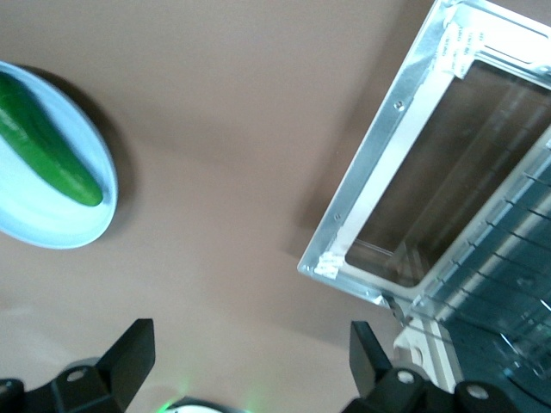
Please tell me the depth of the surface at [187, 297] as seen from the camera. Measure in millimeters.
~478 millimeters

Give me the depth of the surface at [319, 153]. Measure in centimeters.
~34.4 centimeters

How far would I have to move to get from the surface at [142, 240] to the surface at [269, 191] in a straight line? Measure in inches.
~7.5 inches

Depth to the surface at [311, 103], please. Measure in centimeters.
~32.1 centimeters

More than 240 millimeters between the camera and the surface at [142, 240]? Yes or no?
Yes

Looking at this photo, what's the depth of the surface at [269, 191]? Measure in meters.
~0.374 meters

